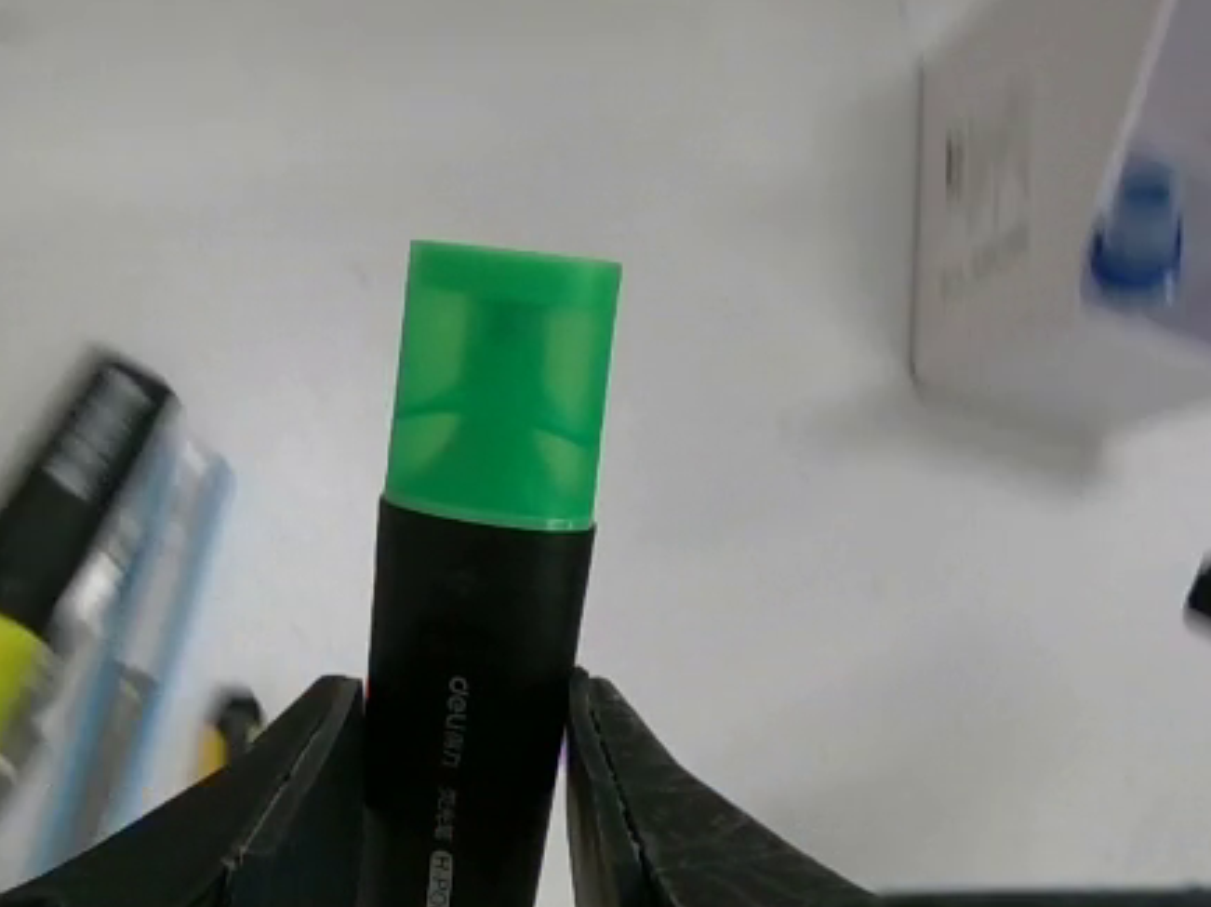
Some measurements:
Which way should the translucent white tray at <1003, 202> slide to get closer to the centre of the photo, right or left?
Left.
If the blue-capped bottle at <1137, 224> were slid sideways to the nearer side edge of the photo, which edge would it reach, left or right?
Right.
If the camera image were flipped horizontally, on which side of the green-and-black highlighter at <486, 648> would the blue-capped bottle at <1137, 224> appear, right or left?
Left.
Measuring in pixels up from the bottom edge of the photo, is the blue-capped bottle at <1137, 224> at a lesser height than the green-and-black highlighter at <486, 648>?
No.
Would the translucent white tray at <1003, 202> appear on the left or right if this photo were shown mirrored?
Left.
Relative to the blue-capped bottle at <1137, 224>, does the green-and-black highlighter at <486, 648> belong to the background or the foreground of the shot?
The foreground.
